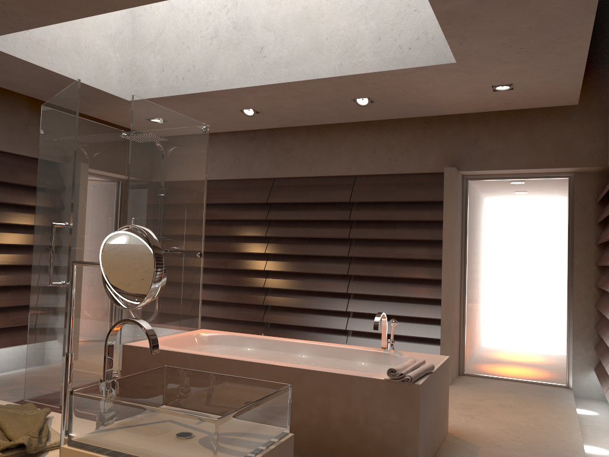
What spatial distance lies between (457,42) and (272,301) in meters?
3.45

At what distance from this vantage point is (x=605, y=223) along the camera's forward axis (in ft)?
15.7

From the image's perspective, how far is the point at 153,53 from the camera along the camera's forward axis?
477 cm

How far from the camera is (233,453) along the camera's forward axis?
1.10m

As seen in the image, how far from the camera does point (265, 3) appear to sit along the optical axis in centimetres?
430

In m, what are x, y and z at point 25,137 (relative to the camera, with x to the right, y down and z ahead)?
(-2.68, -0.87, 5.08)

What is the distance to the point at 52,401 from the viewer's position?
334 centimetres

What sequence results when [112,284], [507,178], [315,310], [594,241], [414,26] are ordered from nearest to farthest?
[112,284] → [414,26] → [594,241] → [507,178] → [315,310]

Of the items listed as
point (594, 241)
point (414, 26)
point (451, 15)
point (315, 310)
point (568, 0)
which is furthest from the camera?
point (315, 310)

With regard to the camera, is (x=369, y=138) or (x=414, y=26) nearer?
(x=414, y=26)

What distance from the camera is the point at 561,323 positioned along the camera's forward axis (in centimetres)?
492

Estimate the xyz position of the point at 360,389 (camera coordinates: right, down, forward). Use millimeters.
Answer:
(302, 865, 2836)

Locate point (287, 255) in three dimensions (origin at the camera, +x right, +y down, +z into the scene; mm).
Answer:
(-188, 300, 5856)

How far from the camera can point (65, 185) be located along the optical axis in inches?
134

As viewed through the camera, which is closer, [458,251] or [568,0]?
[568,0]

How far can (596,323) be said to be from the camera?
4.78m

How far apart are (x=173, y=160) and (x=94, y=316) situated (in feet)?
5.10

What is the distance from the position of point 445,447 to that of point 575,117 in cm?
318

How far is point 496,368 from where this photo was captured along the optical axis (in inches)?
202

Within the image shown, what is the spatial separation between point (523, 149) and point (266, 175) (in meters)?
2.72

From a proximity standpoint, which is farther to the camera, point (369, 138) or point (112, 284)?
point (369, 138)

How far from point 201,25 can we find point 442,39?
2096 mm

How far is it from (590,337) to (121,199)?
4.42 metres
